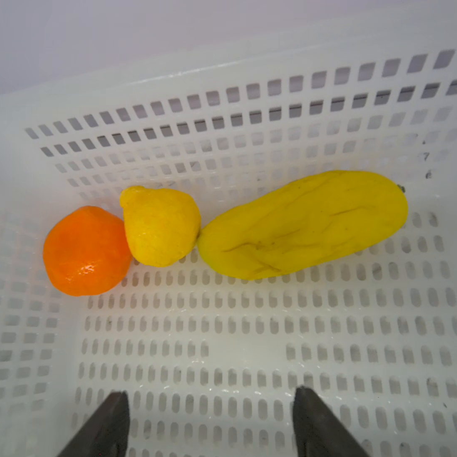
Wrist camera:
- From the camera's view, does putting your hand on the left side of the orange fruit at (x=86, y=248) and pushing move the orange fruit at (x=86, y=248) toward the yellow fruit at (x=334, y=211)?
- yes
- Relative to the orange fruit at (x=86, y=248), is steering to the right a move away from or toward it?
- away from
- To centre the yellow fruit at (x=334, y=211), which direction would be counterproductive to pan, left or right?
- left
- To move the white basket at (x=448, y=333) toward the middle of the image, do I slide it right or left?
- left
